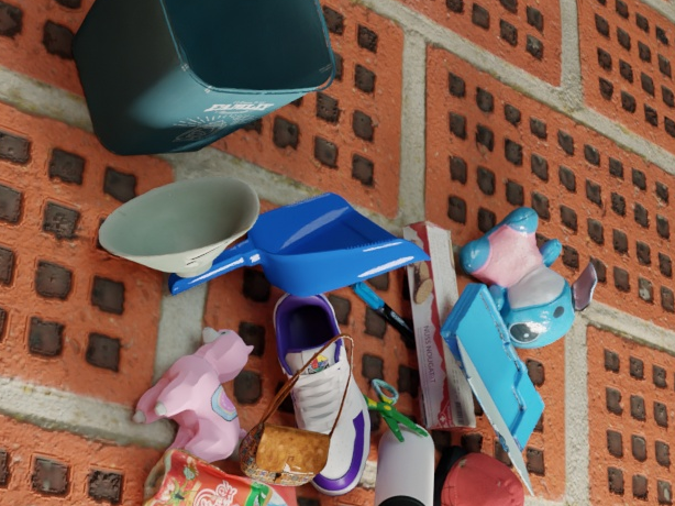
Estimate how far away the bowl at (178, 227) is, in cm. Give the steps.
Opposite edges: (101, 247), (258, 195)
Actual size: about 17.5 cm
Apparent size = sqrt((258 - 101)^2 + (247 - 195)^2) = 165 px
Focal length: about 1010 px
Depth = focal length * actual size / apparent size = 1010 * 17.5 / 165 = 107.1 cm
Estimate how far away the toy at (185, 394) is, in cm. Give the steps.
Opposite edges: (245, 342), (171, 448)
Actual size: about 13.8 cm
Apparent size = sqrt((245 - 171)^2 + (448 - 342)^2) = 129 px
Depth = focal length * actual size / apparent size = 1010 * 13.8 / 129 = 108.0 cm
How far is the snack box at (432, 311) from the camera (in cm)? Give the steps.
Opposite edges: (427, 221), (450, 430)
Actual size: about 27.6 cm
Apparent size = sqrt((450 - 427)^2 + (430 - 221)^2) = 210 px
Depth = focal length * actual size / apparent size = 1010 * 27.6 / 210 = 132.7 cm
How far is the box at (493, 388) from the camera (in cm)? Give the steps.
Opposite edges: (447, 315), (533, 493)
Actual size: about 25.5 cm
Apparent size = sqrt((533 - 447)^2 + (493 - 315)^2) = 198 px
Depth = focal length * actual size / apparent size = 1010 * 25.5 / 198 = 130.1 cm
